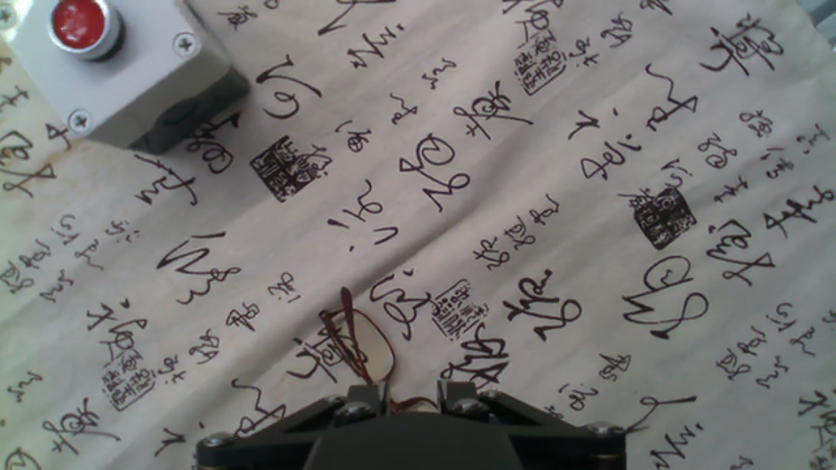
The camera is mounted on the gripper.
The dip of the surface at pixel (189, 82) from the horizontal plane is 89 deg.
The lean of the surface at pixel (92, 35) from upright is 84 deg.
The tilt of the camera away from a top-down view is 2 deg.
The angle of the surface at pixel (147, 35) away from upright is 71 deg.
